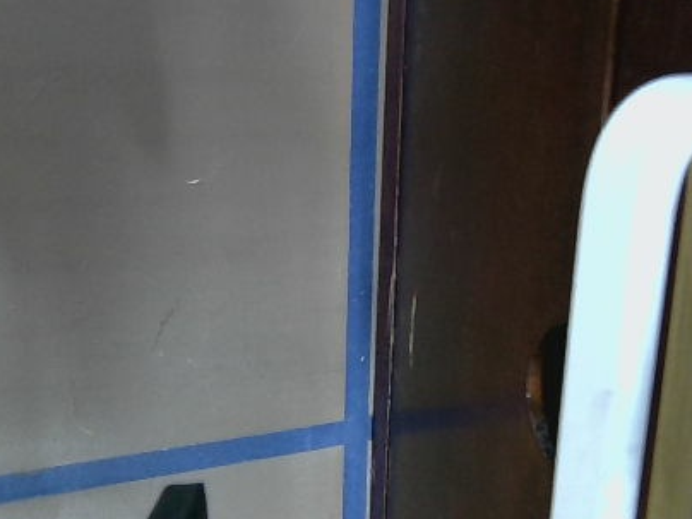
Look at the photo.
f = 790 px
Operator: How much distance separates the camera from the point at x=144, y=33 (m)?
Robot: ~0.244 meters
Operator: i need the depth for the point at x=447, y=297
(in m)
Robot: ~0.242 meters
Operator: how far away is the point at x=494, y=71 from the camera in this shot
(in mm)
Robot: ~211 millimeters
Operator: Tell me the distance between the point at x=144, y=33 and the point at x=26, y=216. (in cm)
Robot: ~6.6 centimeters
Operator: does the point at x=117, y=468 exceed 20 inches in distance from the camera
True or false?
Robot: false
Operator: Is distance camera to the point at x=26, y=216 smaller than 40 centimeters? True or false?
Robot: true
